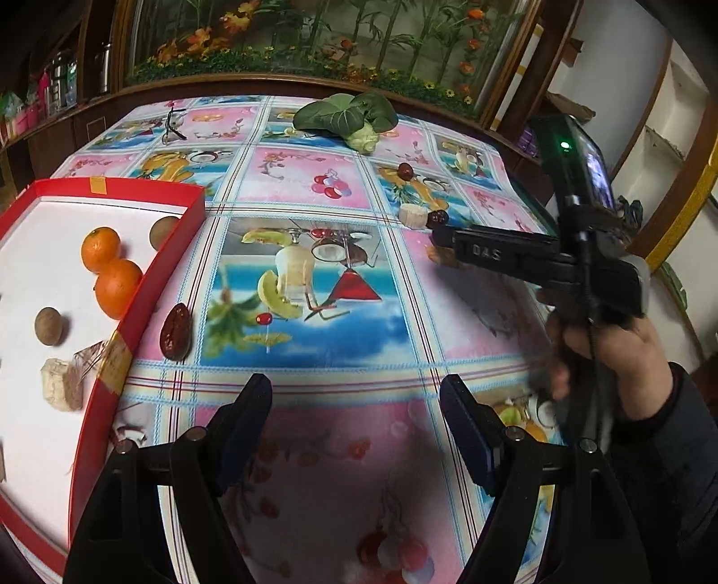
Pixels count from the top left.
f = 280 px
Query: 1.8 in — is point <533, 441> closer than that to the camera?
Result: No
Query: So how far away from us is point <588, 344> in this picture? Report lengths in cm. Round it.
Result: 10 cm
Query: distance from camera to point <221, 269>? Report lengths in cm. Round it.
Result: 16 cm
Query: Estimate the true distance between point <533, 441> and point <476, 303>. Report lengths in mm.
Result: 149 mm
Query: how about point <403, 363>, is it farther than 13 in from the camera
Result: No
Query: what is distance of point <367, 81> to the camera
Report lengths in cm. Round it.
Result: 88 cm
